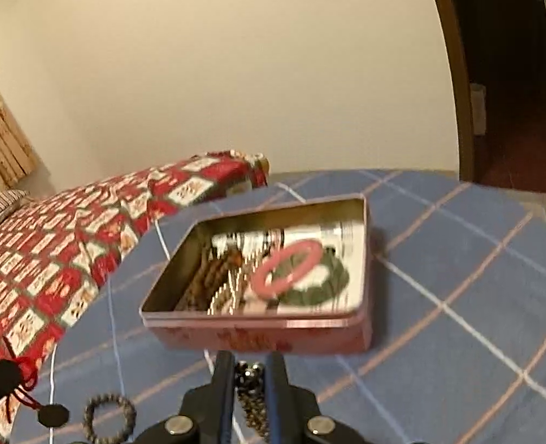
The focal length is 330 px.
What distance separates the surface at <98, 120> from the worktop at pixel <499, 341>?
229.4 centimeters
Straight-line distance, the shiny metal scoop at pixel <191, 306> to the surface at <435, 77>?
I can't answer that: there isn't a shiny metal scoop in the photo.
